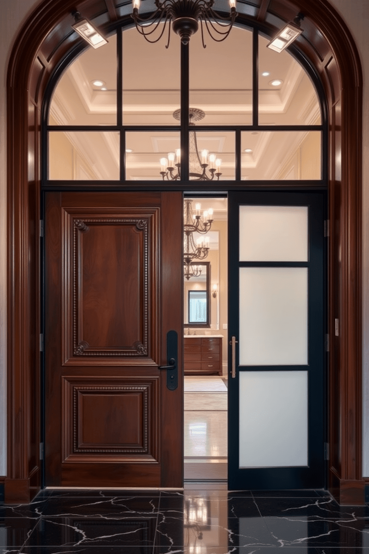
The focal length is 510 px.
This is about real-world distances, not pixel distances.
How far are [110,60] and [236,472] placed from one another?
10.6 feet

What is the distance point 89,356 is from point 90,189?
1.24 meters

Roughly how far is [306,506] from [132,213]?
2.39 m

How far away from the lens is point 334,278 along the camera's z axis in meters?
3.72

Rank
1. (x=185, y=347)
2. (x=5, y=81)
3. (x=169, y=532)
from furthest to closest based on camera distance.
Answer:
(x=185, y=347) → (x=5, y=81) → (x=169, y=532)

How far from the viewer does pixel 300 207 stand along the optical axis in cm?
387

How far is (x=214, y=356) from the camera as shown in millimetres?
9906

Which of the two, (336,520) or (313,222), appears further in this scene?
(313,222)

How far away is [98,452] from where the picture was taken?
3.79m

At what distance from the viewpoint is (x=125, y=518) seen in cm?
324

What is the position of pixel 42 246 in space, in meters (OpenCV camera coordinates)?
(-1.06, -0.23, 3.83)

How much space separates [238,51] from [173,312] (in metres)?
2.06

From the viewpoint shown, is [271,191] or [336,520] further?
[271,191]

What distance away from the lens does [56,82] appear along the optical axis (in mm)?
3939

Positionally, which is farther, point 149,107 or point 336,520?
point 149,107

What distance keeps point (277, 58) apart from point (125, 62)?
1.17m

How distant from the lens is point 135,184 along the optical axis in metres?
3.80

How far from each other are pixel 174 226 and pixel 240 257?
0.54 m

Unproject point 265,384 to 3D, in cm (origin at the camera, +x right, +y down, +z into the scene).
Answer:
(60, 79, 380)

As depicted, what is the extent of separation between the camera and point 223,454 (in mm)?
4680

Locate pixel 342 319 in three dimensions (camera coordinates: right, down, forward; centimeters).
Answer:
(109, 29, 354)

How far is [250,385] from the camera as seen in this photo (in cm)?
380

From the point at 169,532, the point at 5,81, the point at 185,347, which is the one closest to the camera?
the point at 169,532
